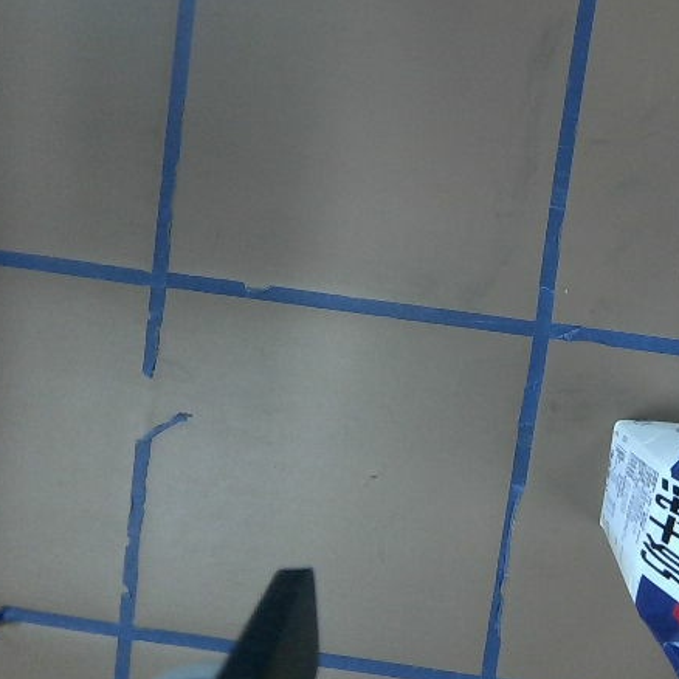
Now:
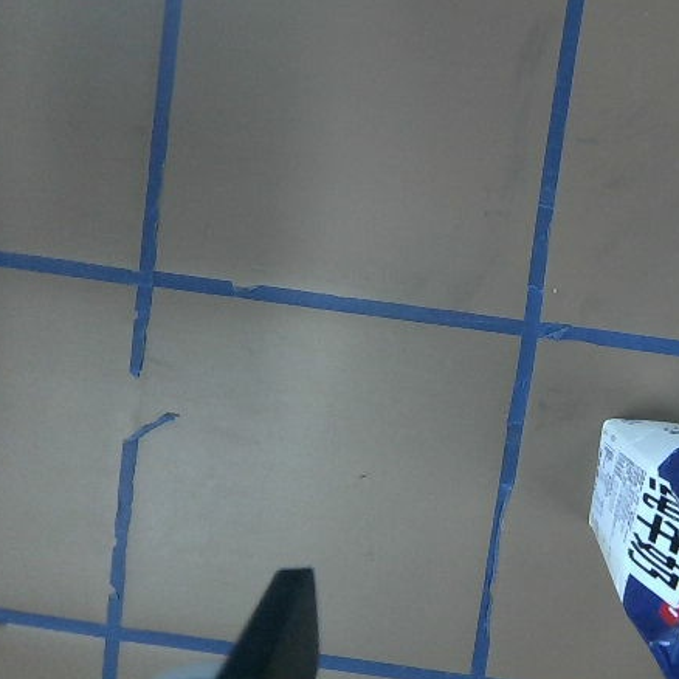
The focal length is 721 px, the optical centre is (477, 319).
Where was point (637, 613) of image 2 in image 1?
[650, 613]
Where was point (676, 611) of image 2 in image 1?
out of view
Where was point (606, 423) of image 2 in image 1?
[618, 425]
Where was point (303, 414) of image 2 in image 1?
[314, 415]
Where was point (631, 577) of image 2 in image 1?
[644, 578]
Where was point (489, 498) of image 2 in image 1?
[500, 499]
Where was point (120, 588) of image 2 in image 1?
[132, 587]
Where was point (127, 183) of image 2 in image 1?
[141, 185]
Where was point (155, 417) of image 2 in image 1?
[168, 418]
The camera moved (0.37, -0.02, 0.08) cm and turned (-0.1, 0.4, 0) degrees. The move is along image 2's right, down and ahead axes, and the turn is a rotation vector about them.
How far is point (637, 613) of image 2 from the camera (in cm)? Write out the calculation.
Match in image 1: (650, 613)
Lens distortion: small
With the camera's turn undone = (650, 613) rotated by (0.1, -0.4, 0) degrees = (645, 611)
Parallax in x = 645 - 637 = 8 px, too small to triangulate
Depth by eye ≈ 33.9 cm
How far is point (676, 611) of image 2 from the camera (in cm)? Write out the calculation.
Match in image 1: out of view, so can't triangulate
Depth by eye ≈ 31.6 cm
